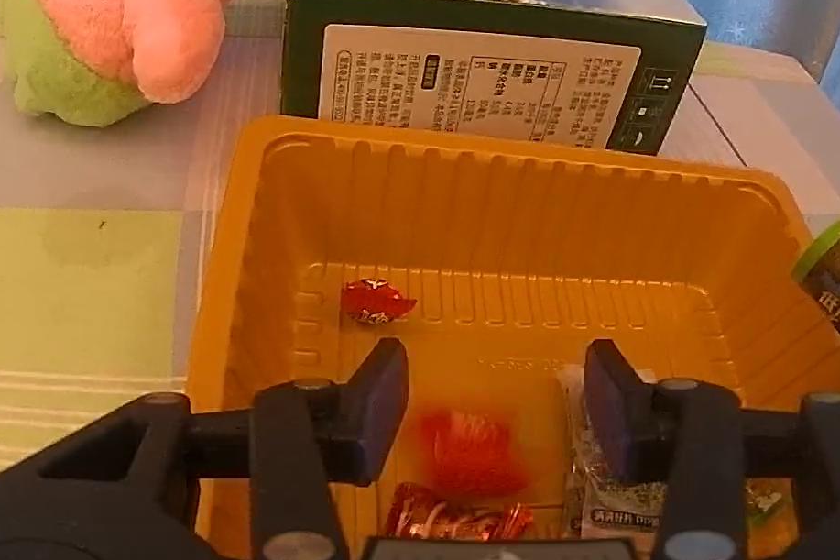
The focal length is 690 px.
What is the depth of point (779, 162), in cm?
48.1
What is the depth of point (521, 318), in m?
0.320
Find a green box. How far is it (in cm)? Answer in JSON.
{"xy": [482, 57], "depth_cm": 30.3}
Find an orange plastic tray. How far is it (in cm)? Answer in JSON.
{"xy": [518, 203], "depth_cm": 31.8}
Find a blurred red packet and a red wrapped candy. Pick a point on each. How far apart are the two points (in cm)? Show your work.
Blurred red packet: pixel (473, 446), depth ≈ 23.6 cm
Red wrapped candy: pixel (376, 300), depth ≈ 28.9 cm
Difference across the image ≈ 6.3 cm
Depth difference = 28.9 − 23.6 = 5.3 cm
Straight-line distance = √(difference across the image² + depth difference²) = √(6.3² + 5.3²) = 8.2 cm
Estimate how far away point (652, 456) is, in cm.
9.6
